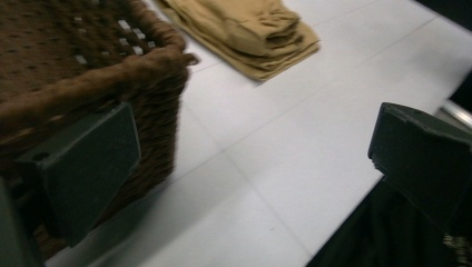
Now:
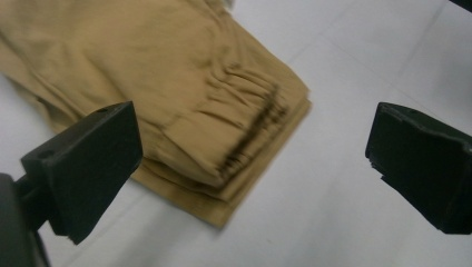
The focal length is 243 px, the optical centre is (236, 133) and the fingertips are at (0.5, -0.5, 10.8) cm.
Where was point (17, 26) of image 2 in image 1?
out of view
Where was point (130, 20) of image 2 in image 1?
out of view
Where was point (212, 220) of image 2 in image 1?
[255, 76]
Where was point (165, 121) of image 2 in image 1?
[241, 20]
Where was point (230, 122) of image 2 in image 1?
[272, 25]
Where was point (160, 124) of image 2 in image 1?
[239, 20]
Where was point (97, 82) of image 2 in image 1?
[201, 9]
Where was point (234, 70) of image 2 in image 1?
[276, 11]
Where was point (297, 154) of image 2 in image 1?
[306, 67]
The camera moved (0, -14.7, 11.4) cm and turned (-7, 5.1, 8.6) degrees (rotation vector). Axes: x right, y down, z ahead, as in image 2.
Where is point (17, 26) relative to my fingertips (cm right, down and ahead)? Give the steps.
Same point in image 1: out of view, so can't triangulate
Depth ≈ 16.1 cm
Right of the camera = (x − centre x) × depth / focal length = (17 − 236) × 16.1 / 243 = -14.5 cm
Down from the camera = (y − centre y) × depth / focal length = (26 − 133) × 16.1 / 243 = -7.1 cm
From the fingertips = (right, down, depth) − fingertips = (-14.5, -7.1, 16.1) − (0.5, -0.5, 10.8) = (-15.0, -6.6, 5.3) cm
Is that point where the fingertips would close? no
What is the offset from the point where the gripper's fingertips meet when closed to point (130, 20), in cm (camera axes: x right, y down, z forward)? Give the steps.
Same point in image 1: out of view, so can't triangulate
Depth ≈ 18.7 cm
Right of the camera = (x − centre x) × depth / focal length = (130 − 236) × 18.7 / 243 = -8.2 cm
Down from the camera = (y − centre y) × depth / focal length = (20 − 133) × 18.7 / 243 = -8.7 cm
From the fingertips = (right, down, depth) − fingertips = (-8.2, -8.7, 18.7) − (0.5, -0.5, 10.8) = (-8.7, -8.2, 7.9) cm
Is that point where the fingertips would close? no
